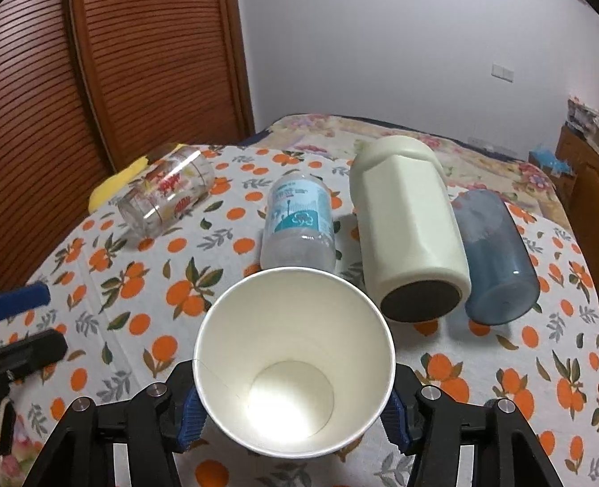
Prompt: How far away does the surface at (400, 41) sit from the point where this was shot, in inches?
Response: About 56 in.

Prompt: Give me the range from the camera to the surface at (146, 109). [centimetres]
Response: About 73 cm.

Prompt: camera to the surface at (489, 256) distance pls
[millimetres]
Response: About 156 mm.

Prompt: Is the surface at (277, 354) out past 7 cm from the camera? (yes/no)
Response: Yes.

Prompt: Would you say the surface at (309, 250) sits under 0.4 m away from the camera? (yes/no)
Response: Yes.

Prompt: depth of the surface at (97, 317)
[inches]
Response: About 8 in.

